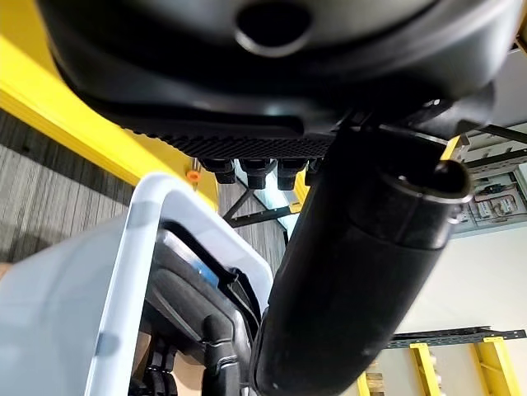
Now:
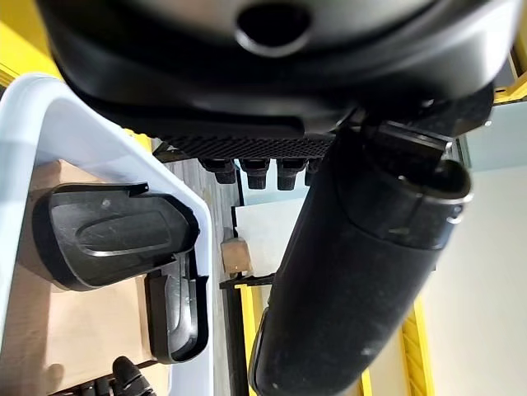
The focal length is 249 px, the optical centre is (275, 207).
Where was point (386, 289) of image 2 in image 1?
on the gripper
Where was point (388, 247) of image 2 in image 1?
on the gripper
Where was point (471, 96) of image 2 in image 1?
on the gripper
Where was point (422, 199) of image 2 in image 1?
on the gripper
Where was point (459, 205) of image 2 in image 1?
on the gripper
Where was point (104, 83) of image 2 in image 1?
on the gripper
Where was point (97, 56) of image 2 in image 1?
on the gripper
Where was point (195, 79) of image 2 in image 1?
on the gripper
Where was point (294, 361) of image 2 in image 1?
on the gripper
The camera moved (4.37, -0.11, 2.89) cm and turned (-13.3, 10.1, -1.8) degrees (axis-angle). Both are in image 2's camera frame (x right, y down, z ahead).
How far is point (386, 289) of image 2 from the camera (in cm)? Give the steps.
In image 1: it moves with the camera, so can't triangulate
Depth ≈ 6.7 cm
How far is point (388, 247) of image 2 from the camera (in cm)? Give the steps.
In image 1: it moves with the camera, so can't triangulate
Depth ≈ 6.2 cm
